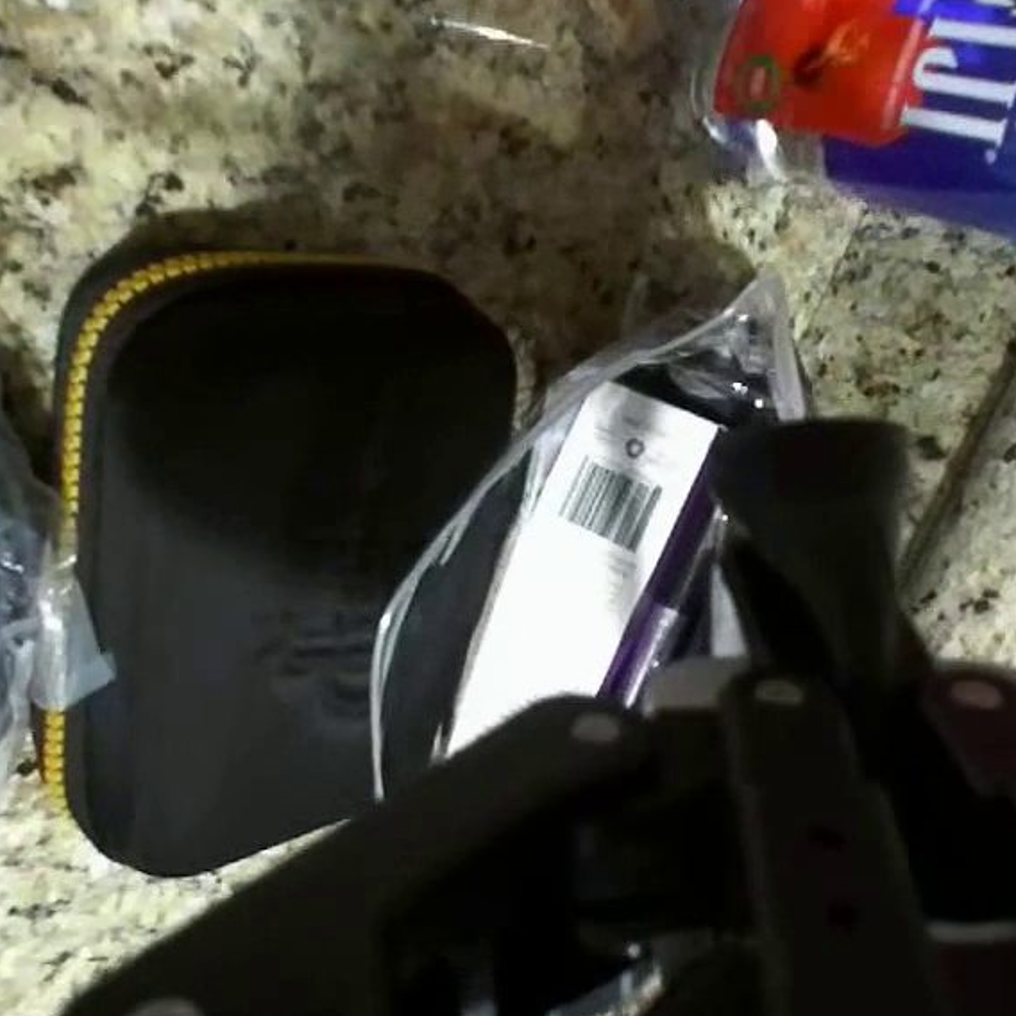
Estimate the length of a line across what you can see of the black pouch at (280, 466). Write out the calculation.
Actual size ≈ 13.3 cm
Edges: (252, 853), (296, 257)
Apparent size = √((296 − 252)² + (853 − 257)²) = 598 px
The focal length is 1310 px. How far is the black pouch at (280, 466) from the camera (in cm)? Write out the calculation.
Depth = focal length × actual size / apparent size = 1310 × 13.3 / 598 = 29.1 cm
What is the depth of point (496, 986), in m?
0.12
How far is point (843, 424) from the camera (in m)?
0.16
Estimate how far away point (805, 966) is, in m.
0.08
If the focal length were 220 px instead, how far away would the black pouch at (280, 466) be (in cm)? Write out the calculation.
Depth = focal length × actual size / apparent size = 220 × 13.3 / 598 = 4.9 cm
